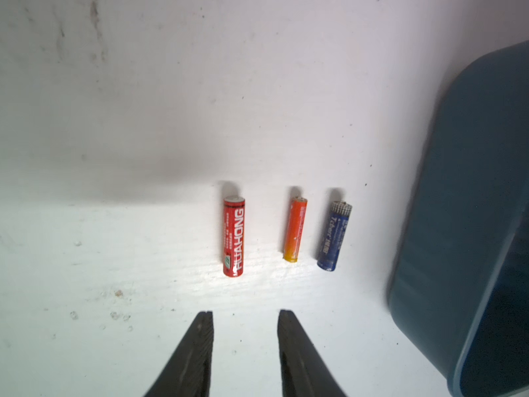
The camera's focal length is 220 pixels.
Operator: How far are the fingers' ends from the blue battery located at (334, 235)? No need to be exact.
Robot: Around 9 cm.
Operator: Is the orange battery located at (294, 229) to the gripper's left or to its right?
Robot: Right.
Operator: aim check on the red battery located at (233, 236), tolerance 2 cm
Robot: Yes.
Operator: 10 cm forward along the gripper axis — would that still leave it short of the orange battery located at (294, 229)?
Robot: No.
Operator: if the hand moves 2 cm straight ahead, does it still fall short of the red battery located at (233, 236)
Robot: Yes.
